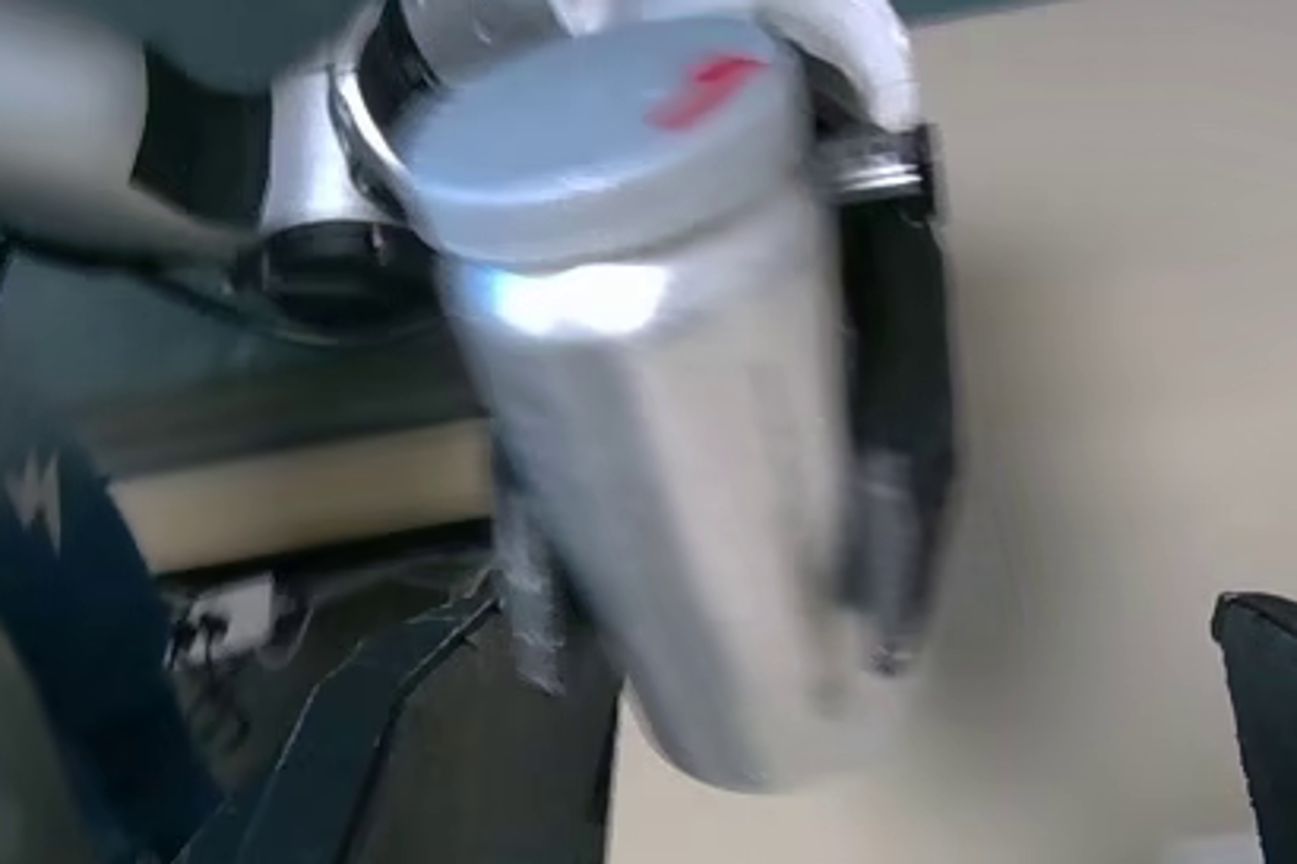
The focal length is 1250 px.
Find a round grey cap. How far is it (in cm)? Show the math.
Pixel: (621, 140)
Opposite edges: (405, 195), (800, 95)
Apparent size = √((800 - 405)² + (195 - 95)²) = 407 px
Physical size ≈ 5.2 cm
Depth = focal length × physical size / apparent size = 1250 × 5.2 / 407 = 16.0 cm
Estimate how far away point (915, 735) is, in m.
0.385
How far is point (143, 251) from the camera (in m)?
0.363
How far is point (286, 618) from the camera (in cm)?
142.2
